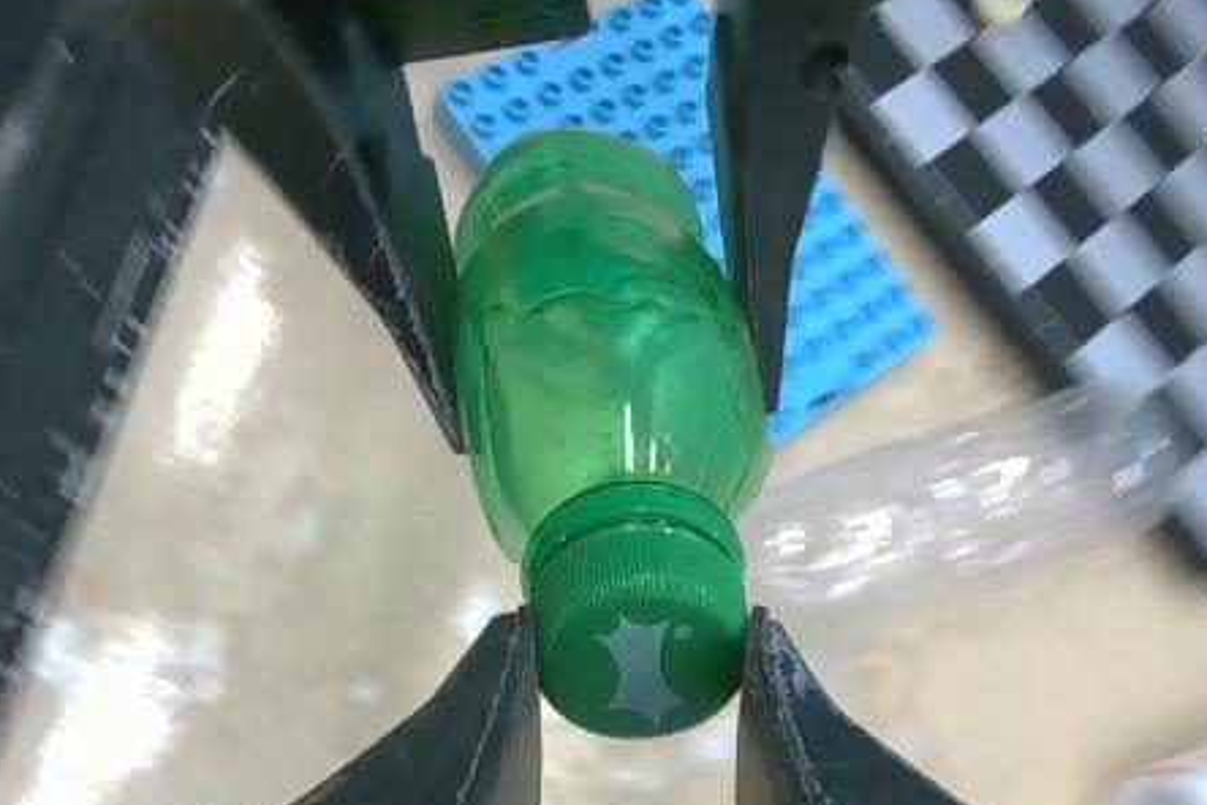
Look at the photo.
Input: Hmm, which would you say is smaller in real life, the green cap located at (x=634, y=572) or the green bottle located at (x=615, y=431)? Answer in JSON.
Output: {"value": "green cap"}
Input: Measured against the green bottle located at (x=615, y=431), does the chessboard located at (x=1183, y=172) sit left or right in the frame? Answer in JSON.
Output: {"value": "right"}
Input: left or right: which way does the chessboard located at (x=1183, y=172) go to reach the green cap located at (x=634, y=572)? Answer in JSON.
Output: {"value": "left"}
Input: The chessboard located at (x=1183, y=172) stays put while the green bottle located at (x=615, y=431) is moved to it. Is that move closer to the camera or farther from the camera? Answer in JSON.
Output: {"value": "farther"}
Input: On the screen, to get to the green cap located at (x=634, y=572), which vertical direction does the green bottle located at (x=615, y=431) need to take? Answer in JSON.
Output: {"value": "down"}
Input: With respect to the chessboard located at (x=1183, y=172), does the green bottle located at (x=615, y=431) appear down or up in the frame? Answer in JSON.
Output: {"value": "down"}
